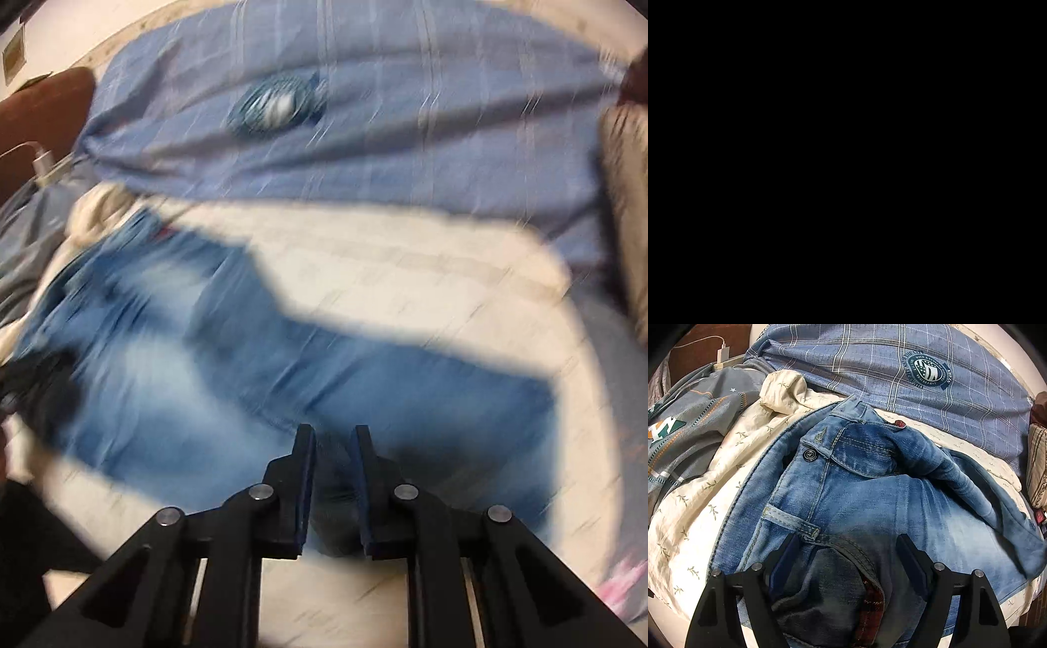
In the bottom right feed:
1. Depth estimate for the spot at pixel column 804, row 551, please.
10.8 centimeters
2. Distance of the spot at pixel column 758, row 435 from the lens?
18.8 centimeters
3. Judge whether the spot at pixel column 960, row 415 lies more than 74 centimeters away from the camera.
No
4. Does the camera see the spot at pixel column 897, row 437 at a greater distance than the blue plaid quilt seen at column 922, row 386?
No
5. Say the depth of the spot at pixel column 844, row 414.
18.6 centimeters
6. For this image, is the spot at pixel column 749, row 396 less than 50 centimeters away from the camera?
Yes
